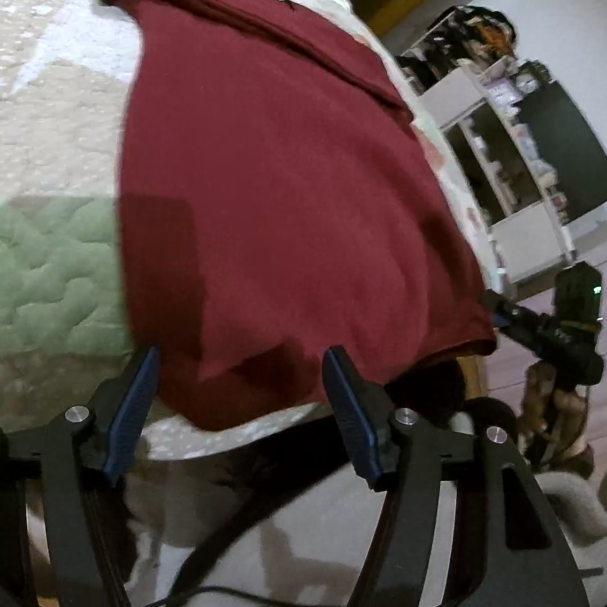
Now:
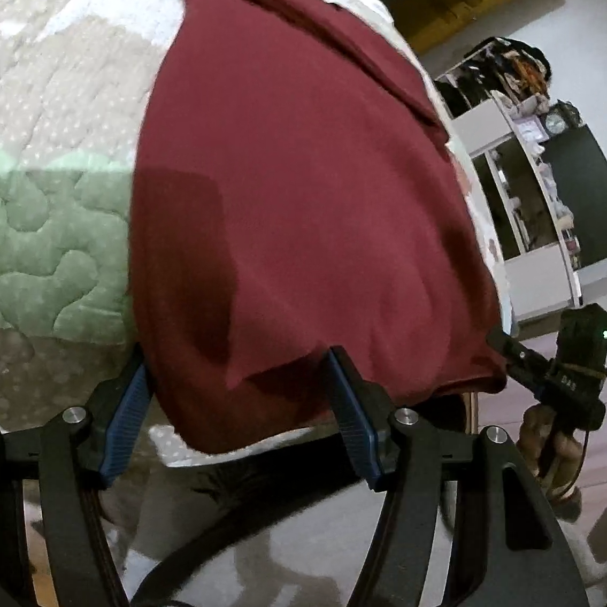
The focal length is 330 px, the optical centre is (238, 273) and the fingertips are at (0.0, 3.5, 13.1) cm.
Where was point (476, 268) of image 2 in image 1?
[454, 243]
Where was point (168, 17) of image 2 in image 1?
[128, 49]
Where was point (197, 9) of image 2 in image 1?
[153, 36]
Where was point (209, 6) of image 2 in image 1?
[164, 30]
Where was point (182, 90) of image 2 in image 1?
[150, 121]
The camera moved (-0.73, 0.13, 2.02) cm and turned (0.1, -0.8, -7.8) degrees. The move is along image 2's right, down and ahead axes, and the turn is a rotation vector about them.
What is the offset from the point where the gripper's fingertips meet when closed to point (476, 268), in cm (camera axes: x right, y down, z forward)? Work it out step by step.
Same point in image 1: (454, 243)
Lens distortion: too large to triangulate
Depth ≈ 25.2 cm
Right of the camera ≈ 22.5 cm
Down from the camera ≈ -0.4 cm
Offset = (right, down, depth) - fingertips = (22.5, -0.4, 25.2) - (0.0, 3.5, 13.1) = (22.5, -3.9, 12.1) cm
Is that point where the fingertips would close? no
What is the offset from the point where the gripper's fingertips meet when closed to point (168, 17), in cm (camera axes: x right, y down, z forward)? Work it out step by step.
Same point in image 1: (128, 49)
Lens distortion: too large to triangulate
Depth ≈ 16.2 cm
Right of the camera ≈ -4.5 cm
Down from the camera ≈ -16.5 cm
Offset = (right, down, depth) - fingertips = (-4.5, -16.5, 16.2) - (0.0, 3.5, 13.1) = (-4.5, -20.0, 3.1) cm
Is that point where the fingertips would close? no
